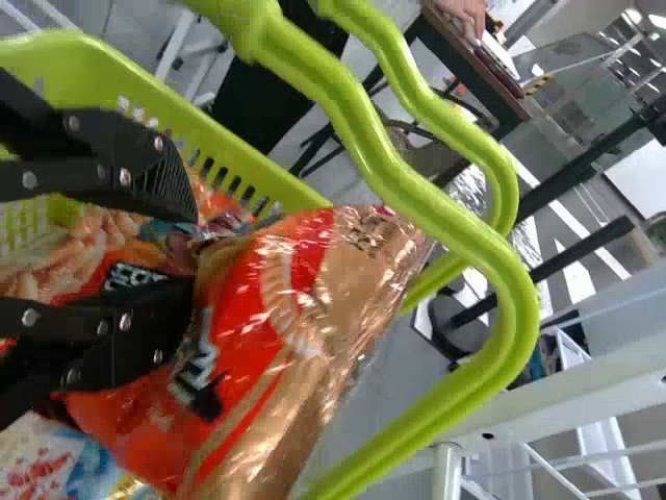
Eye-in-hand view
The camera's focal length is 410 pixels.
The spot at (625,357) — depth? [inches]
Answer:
About 5.9 inches
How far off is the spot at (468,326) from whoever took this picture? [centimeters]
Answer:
About 209.6 centimeters
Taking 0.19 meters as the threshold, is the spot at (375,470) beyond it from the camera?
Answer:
No
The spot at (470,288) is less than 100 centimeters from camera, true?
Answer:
No
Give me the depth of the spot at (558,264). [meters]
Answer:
About 1.697 meters
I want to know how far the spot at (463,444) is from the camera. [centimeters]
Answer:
About 18.9 centimeters
